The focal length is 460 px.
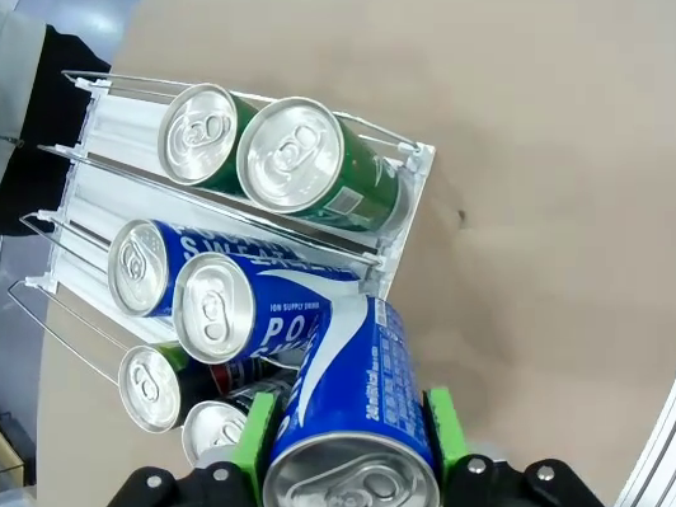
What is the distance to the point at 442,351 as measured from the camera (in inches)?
12.12

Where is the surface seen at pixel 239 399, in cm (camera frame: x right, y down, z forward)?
(-5.3, 7.7, 23.0)

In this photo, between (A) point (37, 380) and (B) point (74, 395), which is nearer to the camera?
(B) point (74, 395)

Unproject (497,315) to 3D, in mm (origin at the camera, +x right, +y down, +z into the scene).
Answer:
(108, 42, 295)

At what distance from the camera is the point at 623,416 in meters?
0.26

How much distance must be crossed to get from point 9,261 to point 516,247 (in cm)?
241.4

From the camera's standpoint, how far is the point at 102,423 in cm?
42.7

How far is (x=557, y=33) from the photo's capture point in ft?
0.93

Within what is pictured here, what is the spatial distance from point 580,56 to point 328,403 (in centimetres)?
30.0

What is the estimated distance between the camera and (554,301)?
28.2 cm

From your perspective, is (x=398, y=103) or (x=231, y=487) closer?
(x=231, y=487)

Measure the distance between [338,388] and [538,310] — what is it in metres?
0.21

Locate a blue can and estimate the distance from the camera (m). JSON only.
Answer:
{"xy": [355, 388], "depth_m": 0.128}

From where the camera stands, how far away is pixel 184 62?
399mm

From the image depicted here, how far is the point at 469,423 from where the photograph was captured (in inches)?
11.76

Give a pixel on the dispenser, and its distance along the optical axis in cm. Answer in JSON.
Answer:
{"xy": [104, 128], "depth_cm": 42.9}

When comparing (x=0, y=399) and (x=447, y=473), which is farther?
(x=0, y=399)

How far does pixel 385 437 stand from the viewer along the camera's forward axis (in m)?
0.11

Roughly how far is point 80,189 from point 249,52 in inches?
9.21
